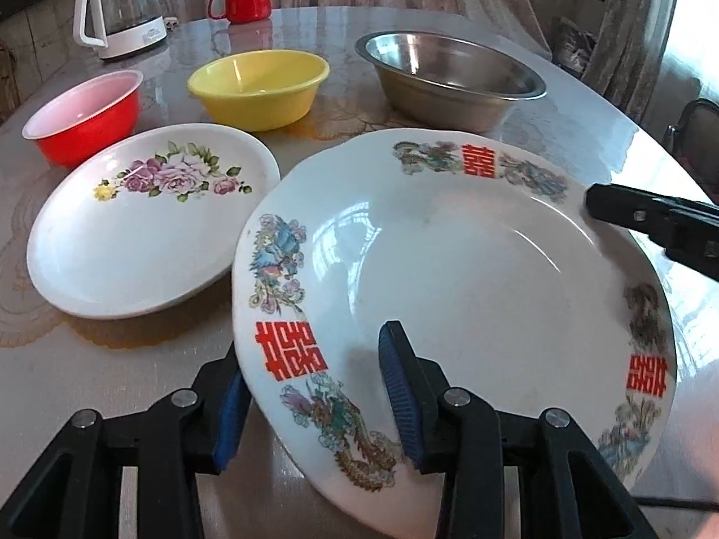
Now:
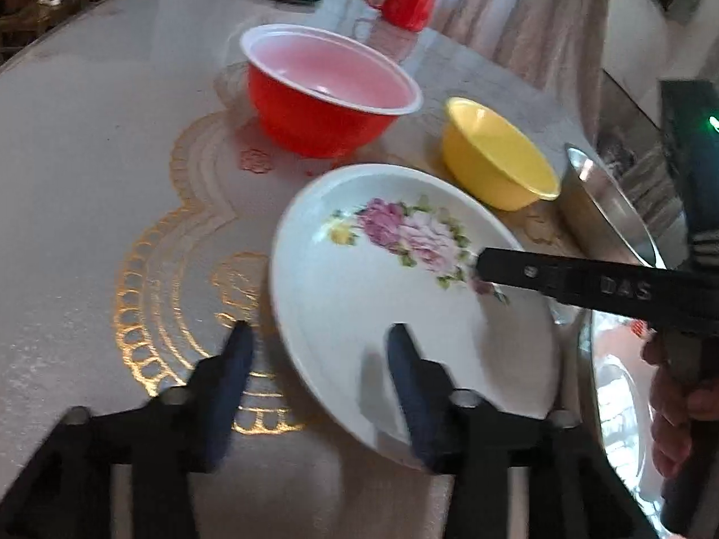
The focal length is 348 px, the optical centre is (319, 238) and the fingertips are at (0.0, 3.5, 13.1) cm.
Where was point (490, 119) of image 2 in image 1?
[254, 59]
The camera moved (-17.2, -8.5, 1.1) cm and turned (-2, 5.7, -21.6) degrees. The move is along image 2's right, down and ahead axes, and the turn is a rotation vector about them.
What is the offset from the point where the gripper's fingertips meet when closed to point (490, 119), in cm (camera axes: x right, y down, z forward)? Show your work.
In image 1: (254, 59)
Lens distortion: too large to triangulate
Depth: about 27.7 cm
Right of the camera: about 15.6 cm
Down from the camera: about -10.9 cm
From the fingertips = (right, down, depth) - fingertips = (15.6, -10.9, 27.7) - (0.0, 3.5, 13.1) = (15.6, -14.4, 14.6) cm
Between the fingers? no
